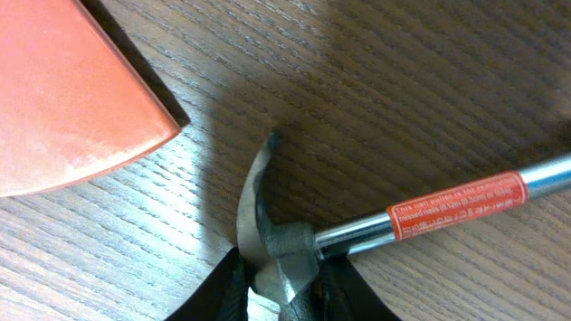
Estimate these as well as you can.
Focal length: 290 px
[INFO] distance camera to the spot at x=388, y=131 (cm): 8.3
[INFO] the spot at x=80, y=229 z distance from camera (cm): 9.5
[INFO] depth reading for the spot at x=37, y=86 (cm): 7.2
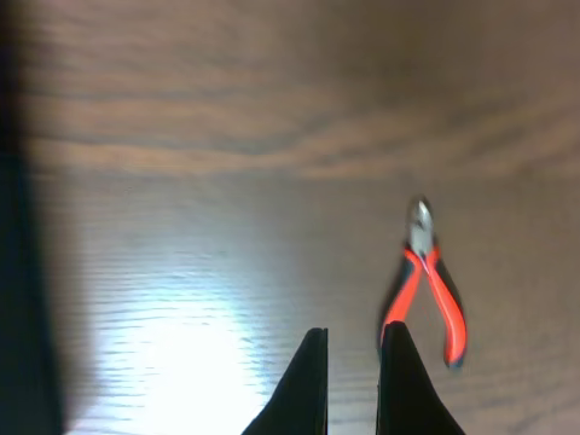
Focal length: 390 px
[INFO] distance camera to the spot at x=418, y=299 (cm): 24.9
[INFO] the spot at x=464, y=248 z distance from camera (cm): 24.4
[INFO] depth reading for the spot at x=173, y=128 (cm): 24.0
